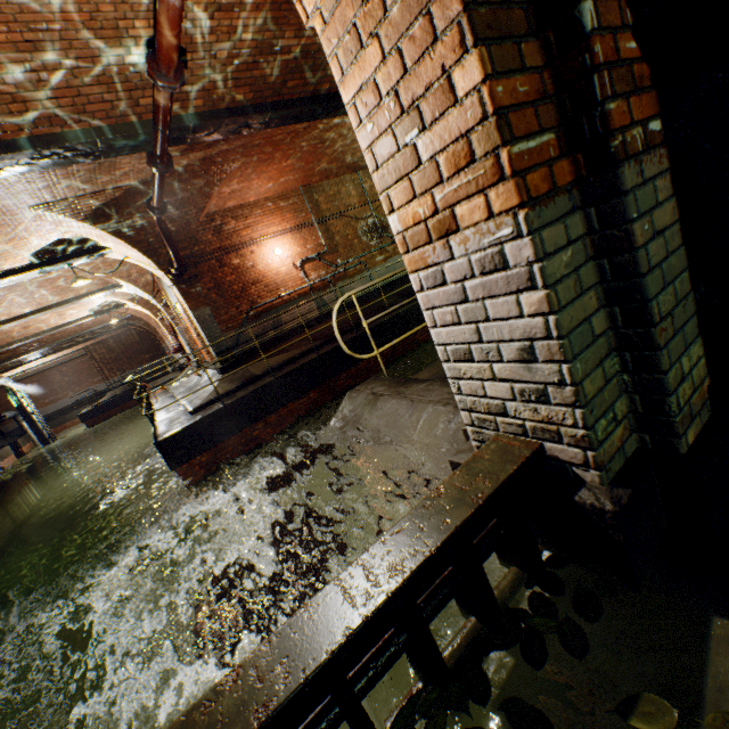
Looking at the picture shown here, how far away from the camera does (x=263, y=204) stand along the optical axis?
1066cm

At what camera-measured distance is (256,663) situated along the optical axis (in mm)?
1129

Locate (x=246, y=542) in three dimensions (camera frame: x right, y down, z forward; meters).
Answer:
(-2.68, 4.05, 8.27)

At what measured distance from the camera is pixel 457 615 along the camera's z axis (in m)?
1.66

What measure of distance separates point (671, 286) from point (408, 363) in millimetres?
9253

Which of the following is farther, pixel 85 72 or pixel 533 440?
pixel 85 72

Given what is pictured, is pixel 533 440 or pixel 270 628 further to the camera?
pixel 270 628

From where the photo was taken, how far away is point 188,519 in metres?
14.6

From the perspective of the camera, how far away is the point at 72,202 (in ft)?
22.5

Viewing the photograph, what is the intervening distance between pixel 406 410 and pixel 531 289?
6.82ft

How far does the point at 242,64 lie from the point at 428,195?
5.23m

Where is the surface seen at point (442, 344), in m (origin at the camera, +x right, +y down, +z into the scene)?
(0.38, -0.10, 1.78)

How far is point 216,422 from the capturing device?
7.88 meters

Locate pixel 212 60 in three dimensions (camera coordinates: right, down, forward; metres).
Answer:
(-1.94, -3.88, 4.66)

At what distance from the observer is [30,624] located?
12953 millimetres

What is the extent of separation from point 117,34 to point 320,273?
7.87 m

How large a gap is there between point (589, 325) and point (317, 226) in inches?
439

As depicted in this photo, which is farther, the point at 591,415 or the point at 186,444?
the point at 186,444

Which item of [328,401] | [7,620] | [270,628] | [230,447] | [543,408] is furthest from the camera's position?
[7,620]

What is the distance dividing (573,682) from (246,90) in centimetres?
702

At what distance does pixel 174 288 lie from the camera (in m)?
9.46

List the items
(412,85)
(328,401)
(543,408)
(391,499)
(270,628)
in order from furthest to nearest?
1. (328,401)
2. (391,499)
3. (270,628)
4. (543,408)
5. (412,85)

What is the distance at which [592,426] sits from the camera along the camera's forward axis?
1.37 metres
